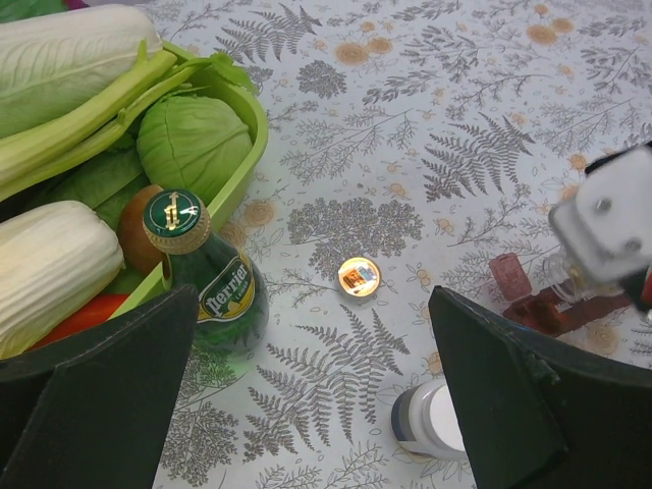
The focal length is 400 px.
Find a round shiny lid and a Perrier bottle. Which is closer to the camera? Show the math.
Round shiny lid: at (359, 274), depth ≈ 35.3 cm
Perrier bottle: at (234, 313), depth ≈ 24.1 cm
Depths: 24.1 < 35.3
Closer to the camera: Perrier bottle
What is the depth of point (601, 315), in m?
0.34
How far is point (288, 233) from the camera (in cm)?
38.1
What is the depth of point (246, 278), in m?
0.24
